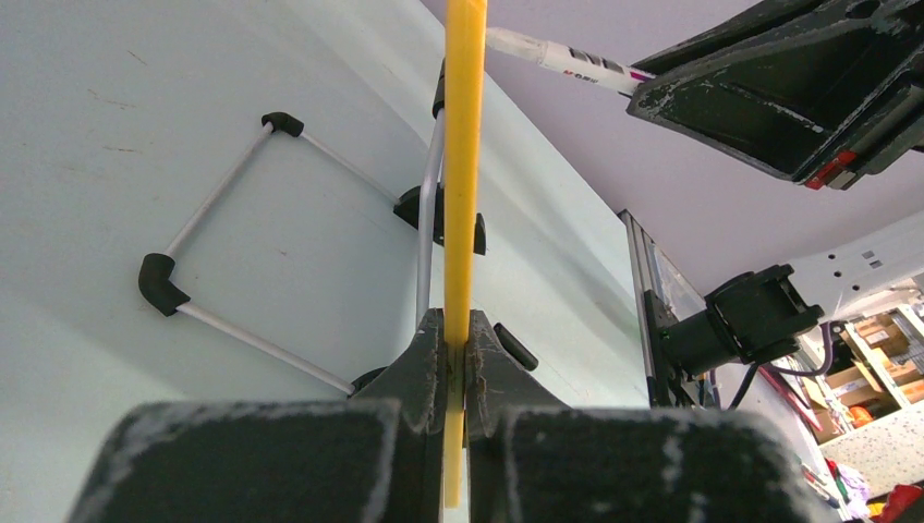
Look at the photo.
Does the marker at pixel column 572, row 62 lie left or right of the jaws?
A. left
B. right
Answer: B. right
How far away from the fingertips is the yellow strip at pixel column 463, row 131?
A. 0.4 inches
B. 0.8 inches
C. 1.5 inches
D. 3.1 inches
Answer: D. 3.1 inches
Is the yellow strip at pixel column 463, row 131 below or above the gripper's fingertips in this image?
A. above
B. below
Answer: A. above
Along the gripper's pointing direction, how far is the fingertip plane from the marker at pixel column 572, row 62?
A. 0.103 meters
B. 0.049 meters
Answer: A. 0.103 meters
